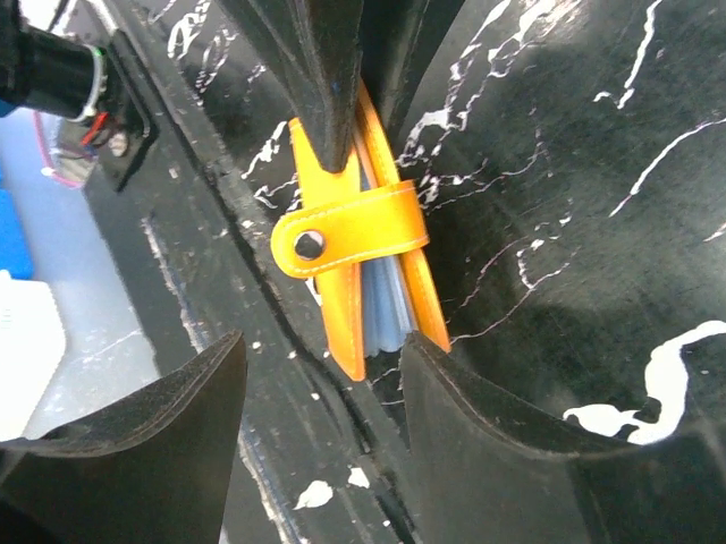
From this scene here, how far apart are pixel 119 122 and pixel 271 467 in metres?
0.295

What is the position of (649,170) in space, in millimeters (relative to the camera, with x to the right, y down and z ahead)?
(99, -35, 178)

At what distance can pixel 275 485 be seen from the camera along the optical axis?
0.281 meters

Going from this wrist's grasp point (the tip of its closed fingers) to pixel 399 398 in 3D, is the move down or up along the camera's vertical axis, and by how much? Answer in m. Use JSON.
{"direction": "down", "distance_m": 0.039}

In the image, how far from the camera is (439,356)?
120 millimetres

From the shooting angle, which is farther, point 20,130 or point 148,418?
point 20,130

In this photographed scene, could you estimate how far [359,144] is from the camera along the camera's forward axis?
168 mm

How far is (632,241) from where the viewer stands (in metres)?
0.180

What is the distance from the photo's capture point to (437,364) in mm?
113

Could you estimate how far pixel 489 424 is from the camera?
79 millimetres

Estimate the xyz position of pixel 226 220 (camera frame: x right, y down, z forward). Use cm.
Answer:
(-9.0, -3.4, 31.7)

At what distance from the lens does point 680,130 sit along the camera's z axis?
0.567 feet

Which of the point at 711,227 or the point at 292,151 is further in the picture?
the point at 292,151

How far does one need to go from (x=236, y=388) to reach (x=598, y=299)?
0.439 ft

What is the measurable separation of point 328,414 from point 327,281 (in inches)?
4.59

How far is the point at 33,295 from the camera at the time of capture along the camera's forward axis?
0.456m

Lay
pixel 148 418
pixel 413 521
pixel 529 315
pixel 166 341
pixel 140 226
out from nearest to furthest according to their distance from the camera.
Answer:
pixel 148 418
pixel 529 315
pixel 413 521
pixel 166 341
pixel 140 226

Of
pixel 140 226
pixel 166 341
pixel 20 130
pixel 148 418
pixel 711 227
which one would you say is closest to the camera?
pixel 148 418

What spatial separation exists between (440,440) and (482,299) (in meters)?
0.119

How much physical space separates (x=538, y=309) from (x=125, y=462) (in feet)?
0.557

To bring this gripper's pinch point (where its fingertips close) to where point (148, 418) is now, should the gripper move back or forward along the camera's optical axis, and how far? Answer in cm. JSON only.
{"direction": "back", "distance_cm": 7.0}

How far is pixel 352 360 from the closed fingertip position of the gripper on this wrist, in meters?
0.036

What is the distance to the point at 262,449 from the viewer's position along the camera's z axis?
290 millimetres

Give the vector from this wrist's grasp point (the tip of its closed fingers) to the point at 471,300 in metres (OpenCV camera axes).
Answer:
(0.058, -0.008, 0.065)

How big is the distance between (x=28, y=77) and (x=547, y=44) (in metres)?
0.359

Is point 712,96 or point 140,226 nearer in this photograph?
point 712,96

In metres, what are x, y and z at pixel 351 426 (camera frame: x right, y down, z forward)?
(-0.007, 0.081, 0.256)
